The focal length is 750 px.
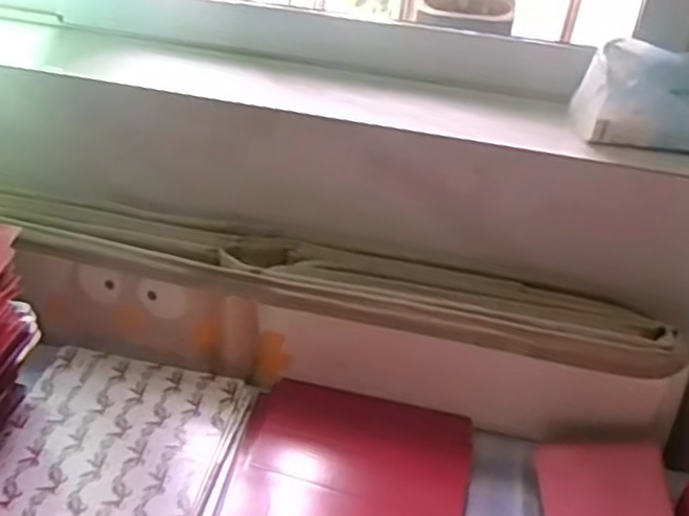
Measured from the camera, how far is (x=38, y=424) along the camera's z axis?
0.601 m

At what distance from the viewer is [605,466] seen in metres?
0.589

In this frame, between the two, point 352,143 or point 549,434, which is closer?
point 549,434

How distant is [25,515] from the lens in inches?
20.92

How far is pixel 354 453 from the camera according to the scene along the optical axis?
2.077 ft

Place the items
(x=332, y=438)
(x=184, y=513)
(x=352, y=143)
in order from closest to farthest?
(x=184, y=513)
(x=332, y=438)
(x=352, y=143)

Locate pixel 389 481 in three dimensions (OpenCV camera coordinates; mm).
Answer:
(36, 181, 612)

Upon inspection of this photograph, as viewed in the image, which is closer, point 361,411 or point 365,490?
point 365,490

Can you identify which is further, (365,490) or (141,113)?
(141,113)

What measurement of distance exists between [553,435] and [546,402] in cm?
2.9

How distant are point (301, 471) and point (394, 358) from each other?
5.20 inches

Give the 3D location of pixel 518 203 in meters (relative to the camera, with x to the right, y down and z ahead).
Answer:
(0.234, -0.074, 1.030)

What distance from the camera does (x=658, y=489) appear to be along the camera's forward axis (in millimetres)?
575

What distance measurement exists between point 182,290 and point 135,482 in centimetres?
16.9

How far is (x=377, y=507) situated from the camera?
587 millimetres

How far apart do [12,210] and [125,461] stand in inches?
10.61

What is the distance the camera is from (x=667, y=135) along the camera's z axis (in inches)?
25.54

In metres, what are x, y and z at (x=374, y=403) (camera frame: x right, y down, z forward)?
(0.027, 0.133, 0.687)

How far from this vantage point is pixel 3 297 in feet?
1.770

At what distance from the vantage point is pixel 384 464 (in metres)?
0.627

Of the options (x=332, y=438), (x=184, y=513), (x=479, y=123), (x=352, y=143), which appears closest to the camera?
(x=184, y=513)

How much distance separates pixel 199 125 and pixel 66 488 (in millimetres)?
411

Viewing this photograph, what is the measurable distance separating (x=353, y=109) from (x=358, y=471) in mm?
317
